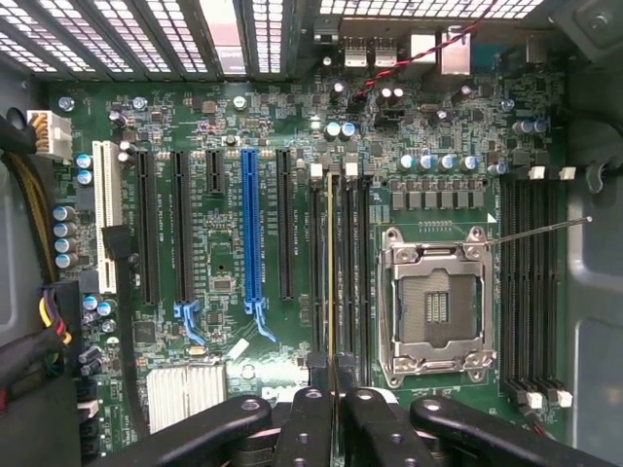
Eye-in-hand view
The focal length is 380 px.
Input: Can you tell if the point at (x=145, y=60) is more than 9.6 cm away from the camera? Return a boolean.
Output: true
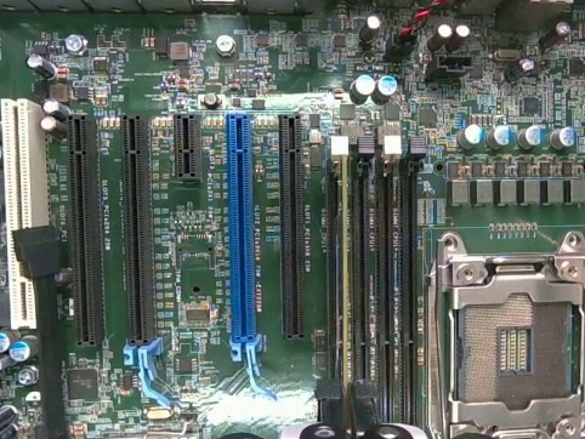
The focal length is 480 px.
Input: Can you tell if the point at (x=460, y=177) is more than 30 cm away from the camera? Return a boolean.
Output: false
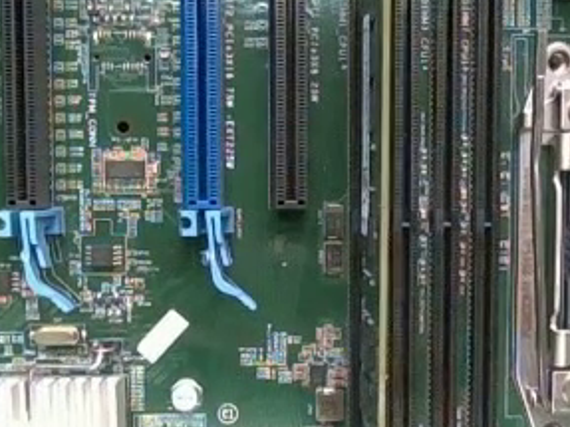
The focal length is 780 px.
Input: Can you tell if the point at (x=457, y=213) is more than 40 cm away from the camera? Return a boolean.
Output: false
